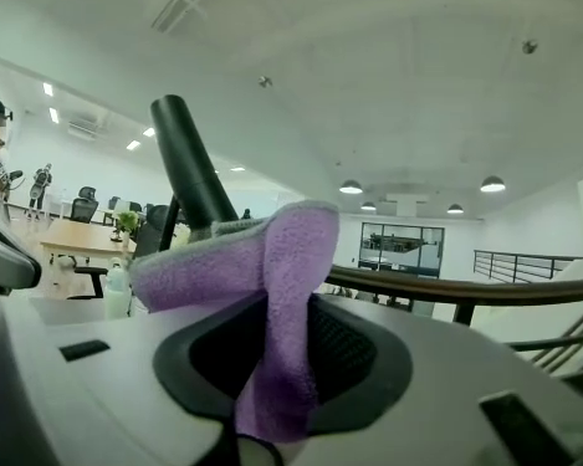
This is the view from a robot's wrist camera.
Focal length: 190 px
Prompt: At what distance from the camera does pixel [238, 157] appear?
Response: 313.1 centimeters.

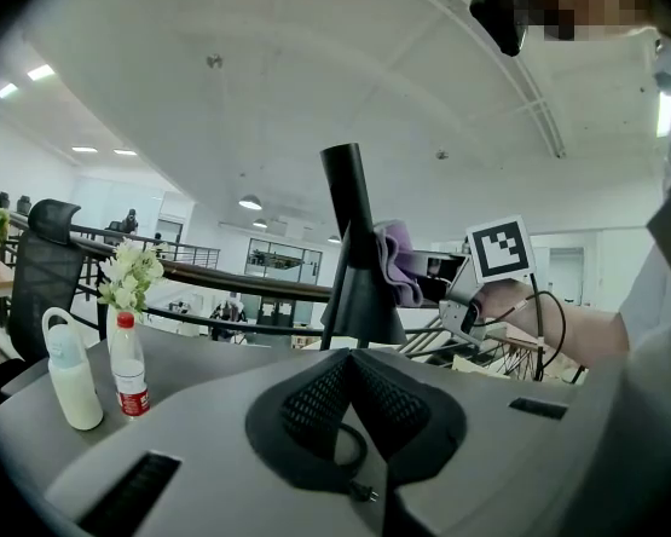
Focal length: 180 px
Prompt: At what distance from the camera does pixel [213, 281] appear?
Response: 71.3 centimeters.

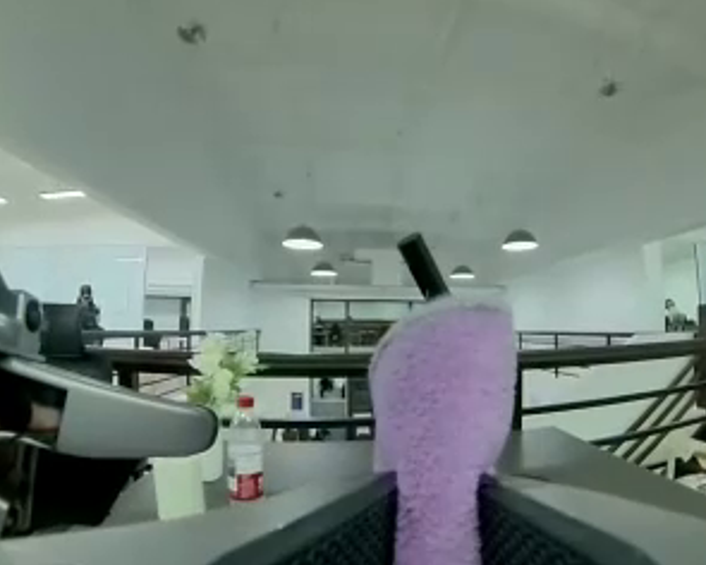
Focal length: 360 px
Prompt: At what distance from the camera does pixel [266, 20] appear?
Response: 262.0 centimeters.

